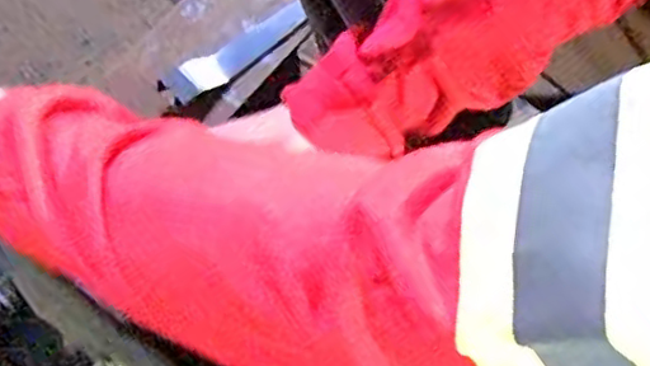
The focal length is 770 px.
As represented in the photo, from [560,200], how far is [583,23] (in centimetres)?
23.7

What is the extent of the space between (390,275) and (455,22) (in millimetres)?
206

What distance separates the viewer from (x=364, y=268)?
18.4cm

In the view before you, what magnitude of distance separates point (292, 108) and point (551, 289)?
254mm

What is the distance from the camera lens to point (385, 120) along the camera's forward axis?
1.236ft

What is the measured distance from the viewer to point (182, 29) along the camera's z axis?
0.583m

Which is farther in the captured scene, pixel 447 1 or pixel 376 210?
pixel 447 1

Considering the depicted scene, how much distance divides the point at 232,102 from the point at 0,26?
0.415 m

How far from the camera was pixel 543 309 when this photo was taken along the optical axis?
14.4cm

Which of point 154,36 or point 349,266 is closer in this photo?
point 349,266

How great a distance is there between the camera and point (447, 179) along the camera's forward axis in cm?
18.9

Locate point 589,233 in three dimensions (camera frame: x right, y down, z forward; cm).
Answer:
(5.0, 0.9, 14.8)

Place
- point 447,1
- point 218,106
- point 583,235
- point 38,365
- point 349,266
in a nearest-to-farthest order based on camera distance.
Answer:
point 583,235, point 349,266, point 447,1, point 38,365, point 218,106

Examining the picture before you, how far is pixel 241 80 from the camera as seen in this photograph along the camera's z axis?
1.857 feet

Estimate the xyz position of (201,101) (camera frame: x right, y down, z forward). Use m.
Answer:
(-0.089, -0.059, 0.554)

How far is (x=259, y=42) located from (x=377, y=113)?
0.234 m

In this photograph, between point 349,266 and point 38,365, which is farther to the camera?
point 38,365

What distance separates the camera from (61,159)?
295 mm

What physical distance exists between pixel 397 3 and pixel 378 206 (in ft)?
0.702

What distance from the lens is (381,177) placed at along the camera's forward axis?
197mm

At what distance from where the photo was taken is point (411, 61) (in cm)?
36.2

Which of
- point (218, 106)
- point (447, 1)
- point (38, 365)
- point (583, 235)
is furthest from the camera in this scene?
point (218, 106)

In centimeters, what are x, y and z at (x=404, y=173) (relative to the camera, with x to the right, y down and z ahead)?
(2.0, -0.3, 19.5)
